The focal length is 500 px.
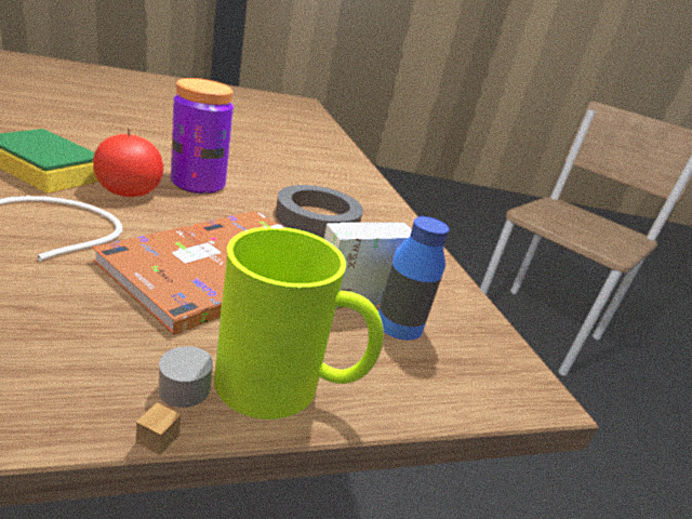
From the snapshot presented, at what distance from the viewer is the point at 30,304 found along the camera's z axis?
1.274 feet

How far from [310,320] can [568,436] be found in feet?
0.792

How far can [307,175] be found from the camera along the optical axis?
774 millimetres

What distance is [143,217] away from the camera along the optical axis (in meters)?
0.547

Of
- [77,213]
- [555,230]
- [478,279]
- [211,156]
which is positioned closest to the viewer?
[77,213]

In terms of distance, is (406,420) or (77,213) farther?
(77,213)

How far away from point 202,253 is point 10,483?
247 millimetres

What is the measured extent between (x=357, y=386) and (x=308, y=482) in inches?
35.86

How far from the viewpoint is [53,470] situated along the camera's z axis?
10.88 inches

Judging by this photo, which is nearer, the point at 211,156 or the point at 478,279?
the point at 211,156

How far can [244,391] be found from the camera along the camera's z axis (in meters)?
0.327

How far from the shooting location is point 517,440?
380mm

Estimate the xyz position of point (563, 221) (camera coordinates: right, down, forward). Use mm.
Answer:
(791, -139, 1807)

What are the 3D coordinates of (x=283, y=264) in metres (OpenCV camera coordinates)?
(-0.045, 0.004, 0.362)

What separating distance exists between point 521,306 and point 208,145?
1.834 metres

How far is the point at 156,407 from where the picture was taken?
0.304m

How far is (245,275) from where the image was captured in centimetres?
29.0

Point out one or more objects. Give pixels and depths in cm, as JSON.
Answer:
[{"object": "sponge", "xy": [45, 160], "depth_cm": 54.8}, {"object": "cylinder", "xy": [185, 376], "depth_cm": 32.3}, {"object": "bottle", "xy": [414, 280], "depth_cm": 41.9}]
